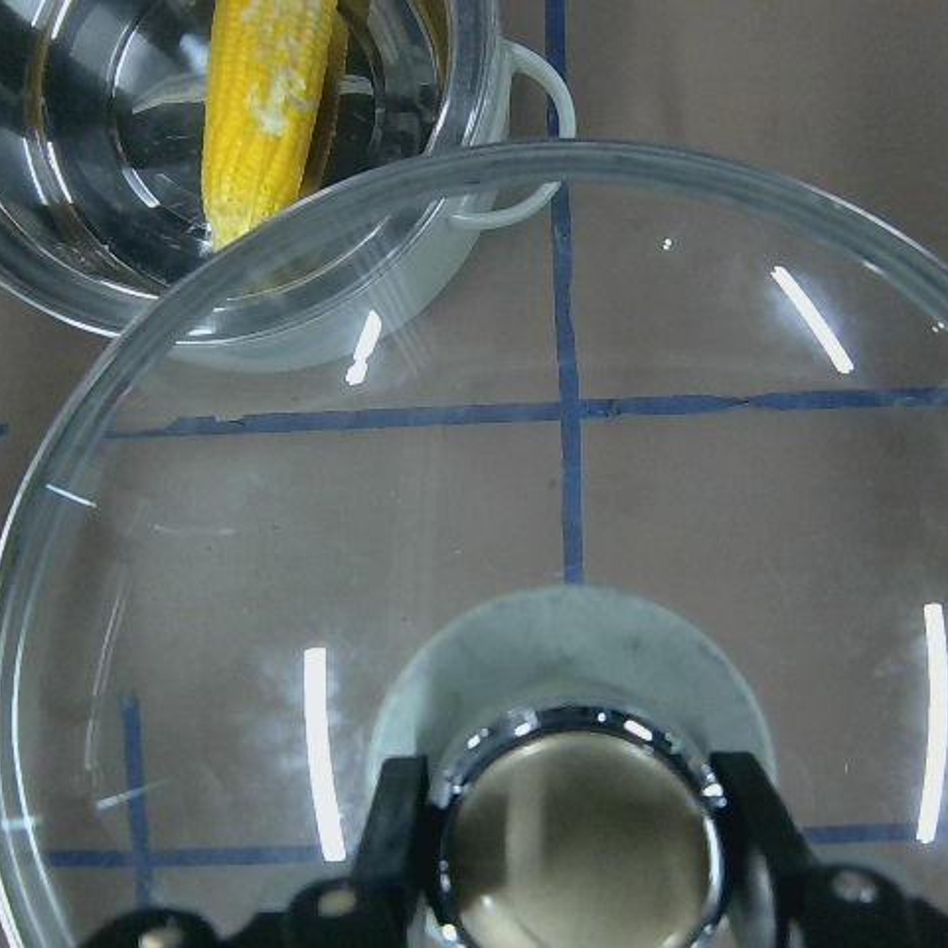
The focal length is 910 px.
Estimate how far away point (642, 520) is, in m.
0.491
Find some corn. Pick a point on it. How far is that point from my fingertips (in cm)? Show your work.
Where the fingertips would meet: pixel (569, 811), depth ≈ 16.0 cm
Corn: pixel (269, 44), depth ≈ 38.0 cm
Ahead = object depth - fingertip depth = 38.0 - 16.0 = 22.0 cm
Right of the fingertips ≈ -11.0 cm
Down from the fingertips ≈ -23.7 cm
Total distance = √(ahead² + right² + down²) = √(22.0² + (-11.0)² + (-23.7)²) = 34.2 cm
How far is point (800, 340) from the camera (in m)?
0.484
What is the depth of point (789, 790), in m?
0.501
